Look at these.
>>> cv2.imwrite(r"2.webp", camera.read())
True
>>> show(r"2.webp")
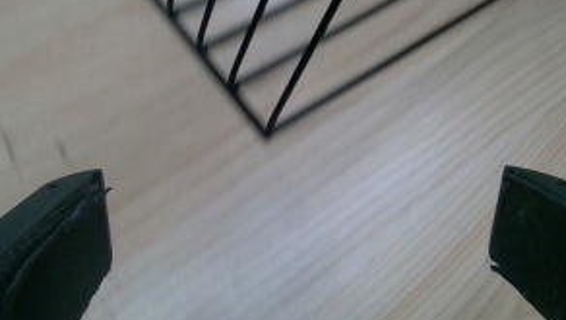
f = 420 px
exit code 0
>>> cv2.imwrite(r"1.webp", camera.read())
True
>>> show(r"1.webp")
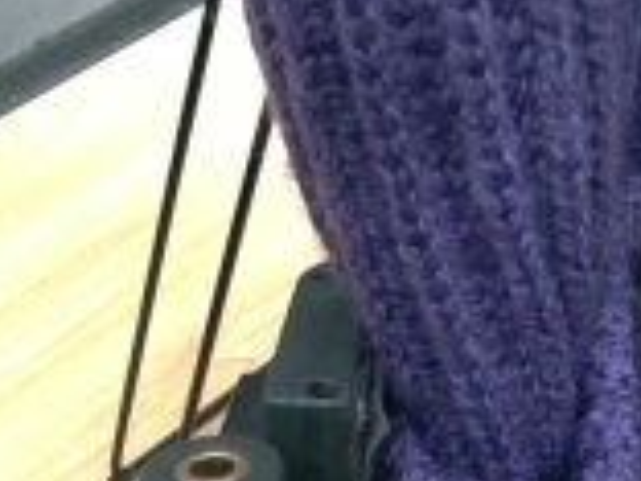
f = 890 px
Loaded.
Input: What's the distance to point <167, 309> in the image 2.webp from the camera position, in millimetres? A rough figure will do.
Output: 159
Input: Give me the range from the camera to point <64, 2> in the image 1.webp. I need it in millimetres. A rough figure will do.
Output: 1471
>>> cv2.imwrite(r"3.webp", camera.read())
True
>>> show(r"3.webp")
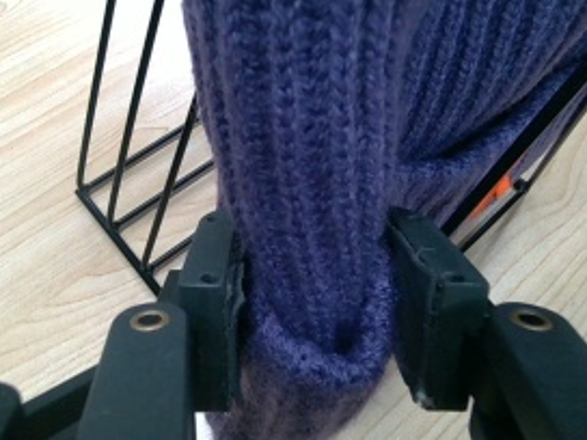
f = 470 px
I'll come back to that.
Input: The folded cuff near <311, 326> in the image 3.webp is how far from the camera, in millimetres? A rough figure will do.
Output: 71
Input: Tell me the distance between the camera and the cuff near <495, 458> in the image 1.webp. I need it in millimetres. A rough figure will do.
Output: 67
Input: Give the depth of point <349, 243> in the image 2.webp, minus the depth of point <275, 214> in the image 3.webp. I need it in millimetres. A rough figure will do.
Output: 111
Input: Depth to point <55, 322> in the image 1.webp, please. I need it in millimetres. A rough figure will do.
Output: 349
